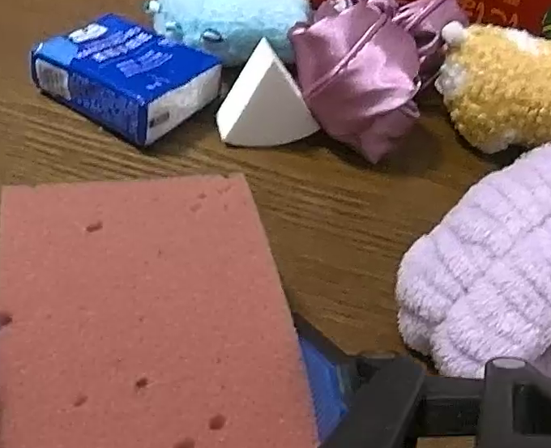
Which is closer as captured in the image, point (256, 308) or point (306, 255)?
point (256, 308)

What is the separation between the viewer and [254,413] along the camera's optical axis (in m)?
0.110

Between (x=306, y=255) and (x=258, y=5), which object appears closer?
(x=306, y=255)

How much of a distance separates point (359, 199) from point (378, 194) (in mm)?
10

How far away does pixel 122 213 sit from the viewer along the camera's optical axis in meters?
0.140

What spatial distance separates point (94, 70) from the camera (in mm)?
241

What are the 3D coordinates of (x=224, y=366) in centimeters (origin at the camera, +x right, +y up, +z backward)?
(-0.9, -2.8, -11.6)

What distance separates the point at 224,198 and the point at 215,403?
0.056 metres

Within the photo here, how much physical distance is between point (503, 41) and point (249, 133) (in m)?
0.126

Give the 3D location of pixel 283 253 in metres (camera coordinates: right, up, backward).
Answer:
(0.003, -0.010, -0.217)

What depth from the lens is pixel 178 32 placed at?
28.4 cm

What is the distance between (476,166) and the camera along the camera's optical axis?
0.900 ft

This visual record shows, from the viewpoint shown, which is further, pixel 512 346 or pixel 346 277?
pixel 346 277

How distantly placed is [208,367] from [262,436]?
0.058 feet

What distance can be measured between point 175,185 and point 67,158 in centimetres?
10.8

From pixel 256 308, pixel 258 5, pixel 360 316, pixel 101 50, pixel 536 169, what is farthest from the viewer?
pixel 258 5

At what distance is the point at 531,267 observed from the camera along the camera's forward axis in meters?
0.159

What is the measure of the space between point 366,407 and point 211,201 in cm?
7.8

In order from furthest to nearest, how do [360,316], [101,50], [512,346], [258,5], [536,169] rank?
[258,5] > [101,50] > [360,316] > [536,169] > [512,346]

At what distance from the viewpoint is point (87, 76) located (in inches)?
9.46

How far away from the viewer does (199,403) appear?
109mm

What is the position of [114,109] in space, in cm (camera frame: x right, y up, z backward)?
(-6.6, 4.7, -24.1)

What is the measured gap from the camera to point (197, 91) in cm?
25.5
